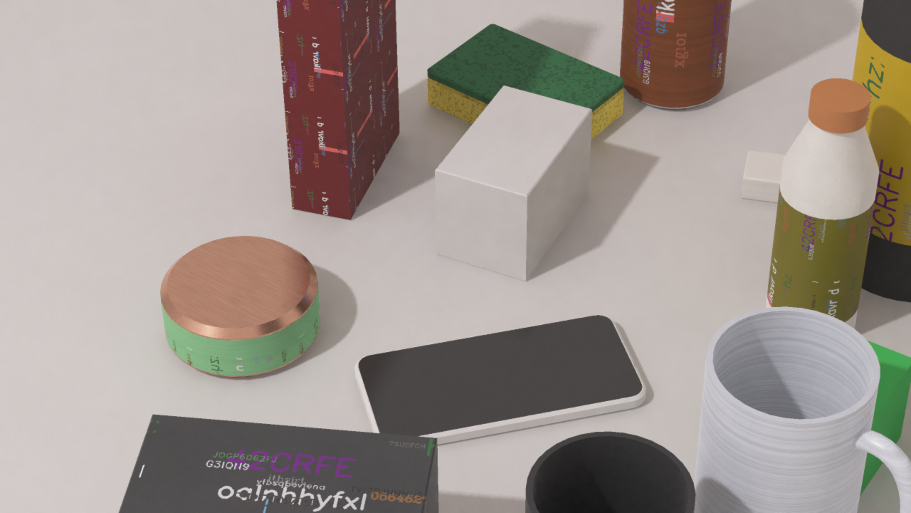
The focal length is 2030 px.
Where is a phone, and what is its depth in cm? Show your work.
Location: (500, 380)
Opposite edges: (364, 406), (632, 359)
Size in the image = sqrt((632 - 364)**2 + (406 - 359)**2) = 272 px
Physical size ~ 14.6 cm
Depth = focal length * physical size / size in the image = 2030 * 14.6 / 272 = 109.0 cm
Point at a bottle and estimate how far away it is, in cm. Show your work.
Location: (825, 206)
Opposite edges: (778, 192), (873, 207)
Size in the image = sqrt((873 - 778)**2 + (207 - 192)**2) = 96 px
Physical size ~ 4.9 cm
Depth = focal length * physical size / size in the image = 2030 * 4.9 / 96 = 103.6 cm
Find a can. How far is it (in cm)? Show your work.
Location: (240, 306)
Opposite edges: (163, 316), (318, 296)
Size in the image = sqrt((318 - 163)**2 + (316 - 296)**2) = 156 px
Physical size ~ 8.3 cm
Depth = focal length * physical size / size in the image = 2030 * 8.3 / 156 = 108.0 cm
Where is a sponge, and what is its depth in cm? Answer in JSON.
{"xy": [521, 70], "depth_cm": 126.2}
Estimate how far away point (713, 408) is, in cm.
92.6
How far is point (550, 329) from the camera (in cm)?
110.4
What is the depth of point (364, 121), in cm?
118.2
